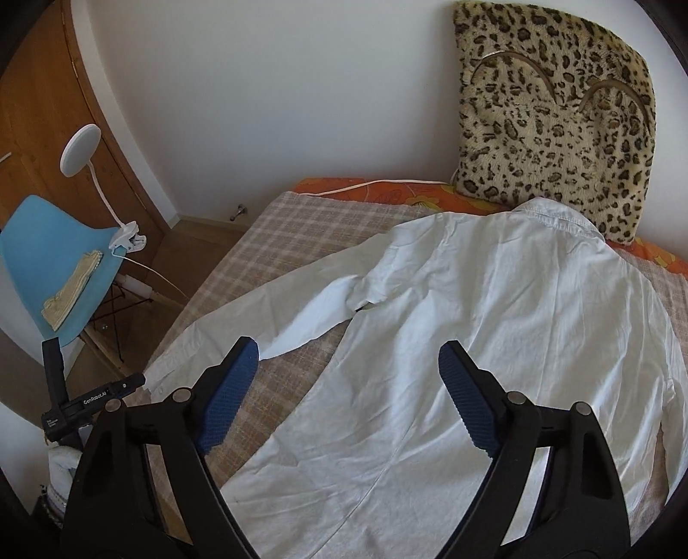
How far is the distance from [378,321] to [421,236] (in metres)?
0.156

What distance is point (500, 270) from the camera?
0.947 ft

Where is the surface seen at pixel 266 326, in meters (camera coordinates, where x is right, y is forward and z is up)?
(-0.091, 0.289, -0.061)

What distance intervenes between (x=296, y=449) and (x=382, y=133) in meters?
0.560

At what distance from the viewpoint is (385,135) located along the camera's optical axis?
0.500 m

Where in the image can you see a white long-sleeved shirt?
[495, 310]

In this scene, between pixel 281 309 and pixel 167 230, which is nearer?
pixel 281 309

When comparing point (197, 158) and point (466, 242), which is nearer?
point (466, 242)

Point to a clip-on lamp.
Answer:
[82,146]

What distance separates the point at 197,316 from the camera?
0.377 m

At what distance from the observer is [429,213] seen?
0.399 metres

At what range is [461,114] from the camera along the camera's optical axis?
0.347 meters

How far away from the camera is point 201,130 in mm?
739

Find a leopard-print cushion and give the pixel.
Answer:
(555, 108)

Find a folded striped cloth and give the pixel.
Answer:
(73, 293)

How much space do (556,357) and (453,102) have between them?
1.421 feet

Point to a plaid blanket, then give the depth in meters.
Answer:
[275,241], 0.448 meters

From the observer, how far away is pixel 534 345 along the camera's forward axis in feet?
0.725

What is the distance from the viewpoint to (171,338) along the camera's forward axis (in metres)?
0.359

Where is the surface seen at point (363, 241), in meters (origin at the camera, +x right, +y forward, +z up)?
(0.026, 0.392, 0.046)

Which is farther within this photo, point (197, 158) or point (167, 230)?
point (167, 230)

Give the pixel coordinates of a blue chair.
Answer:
(56, 258)

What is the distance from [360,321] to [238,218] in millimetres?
967
